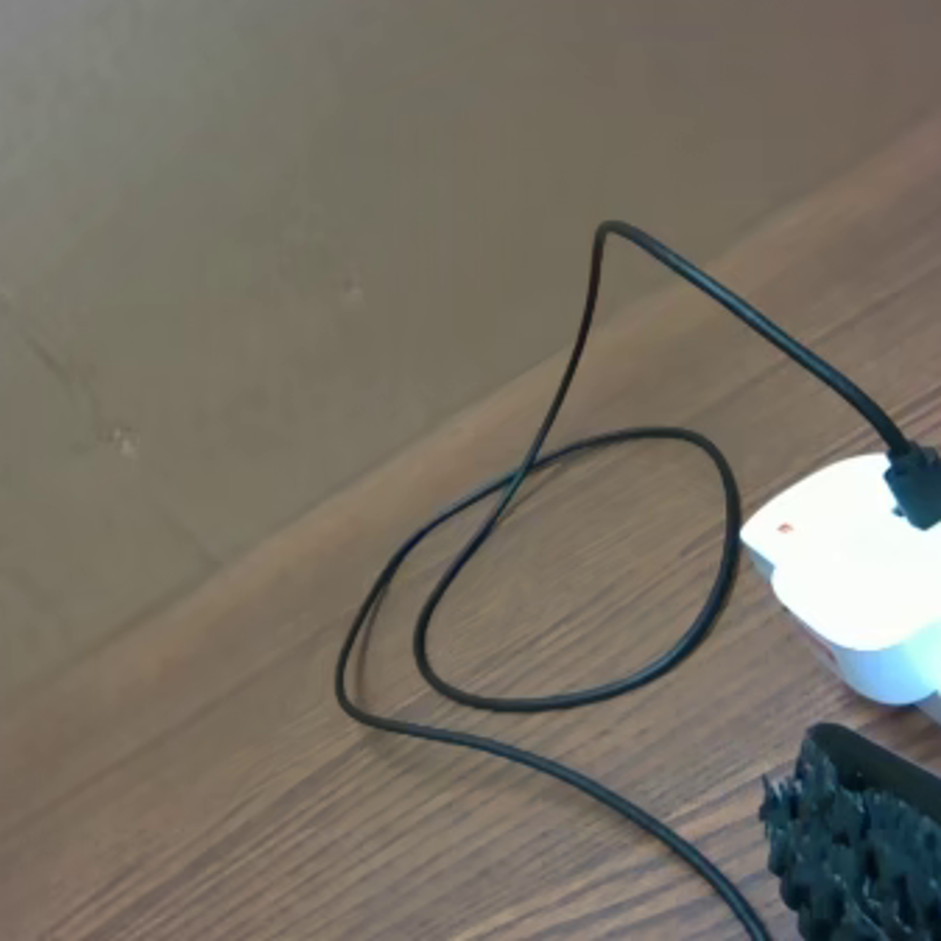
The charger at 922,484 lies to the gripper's right.
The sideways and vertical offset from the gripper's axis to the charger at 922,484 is 14.9 centimeters right and 3.9 centimeters down.
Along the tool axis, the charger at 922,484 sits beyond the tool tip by 14.0 centimeters.
